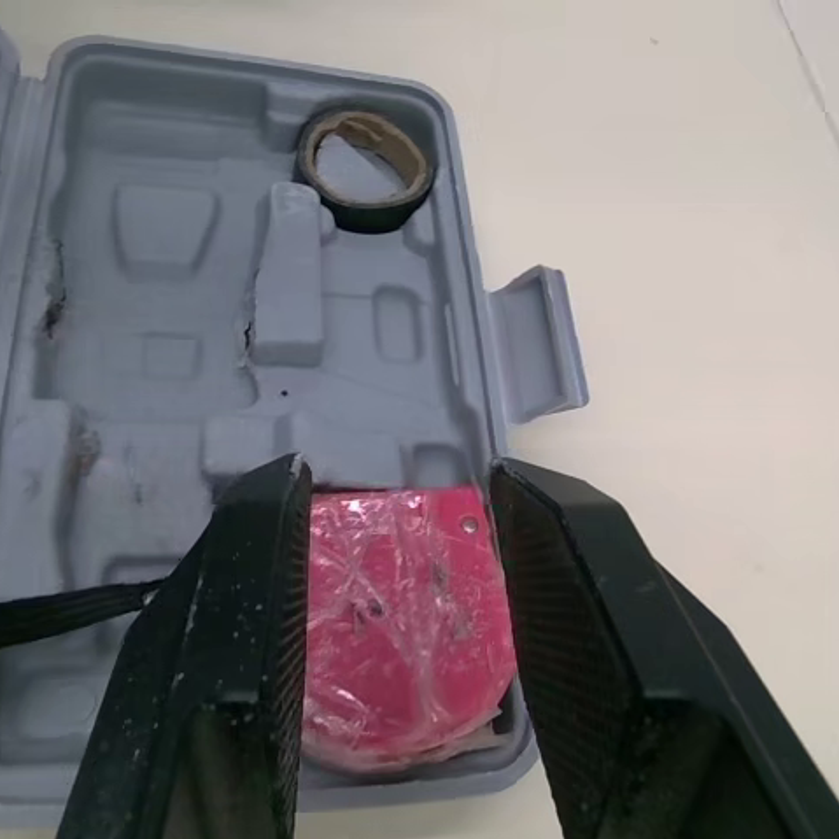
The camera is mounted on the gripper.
Measured across, the black tape roll comes to 4.2 centimetres.
Along the camera's viewing axis, the tool case is 16.0 centimetres out.
From the lens, the black tape roll is about 21.2 centimetres away.
